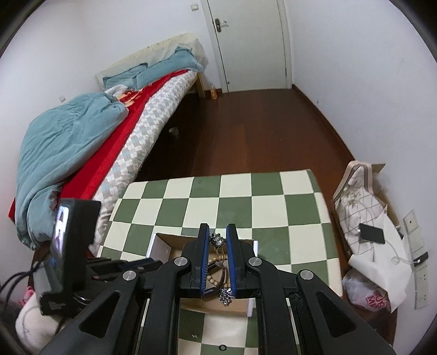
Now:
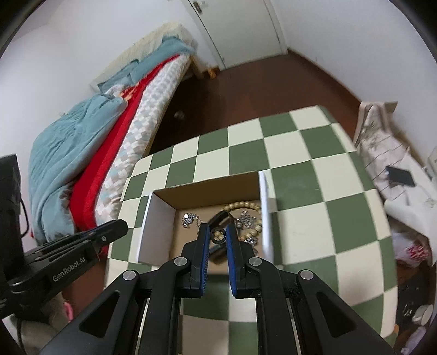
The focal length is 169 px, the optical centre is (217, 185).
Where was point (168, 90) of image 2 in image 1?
[169, 109]
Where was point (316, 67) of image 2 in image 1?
[316, 110]
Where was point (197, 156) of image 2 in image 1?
[189, 198]
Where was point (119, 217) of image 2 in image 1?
[108, 236]
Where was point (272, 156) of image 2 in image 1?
[256, 216]
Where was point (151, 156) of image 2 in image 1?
[145, 183]
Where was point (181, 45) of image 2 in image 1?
[192, 61]
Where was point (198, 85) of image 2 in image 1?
[197, 104]
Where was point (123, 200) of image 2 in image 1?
[113, 220]
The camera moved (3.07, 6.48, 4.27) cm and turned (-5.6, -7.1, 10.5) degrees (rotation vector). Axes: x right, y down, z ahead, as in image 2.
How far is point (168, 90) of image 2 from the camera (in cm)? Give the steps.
In image 1: (169, 109)
Lens distortion: too large to triangulate
Depth ≈ 87.2 cm
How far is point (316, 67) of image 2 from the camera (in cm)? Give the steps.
In image 1: (316, 110)
Lens distortion: too large to triangulate
Depth ≈ 104.3 cm
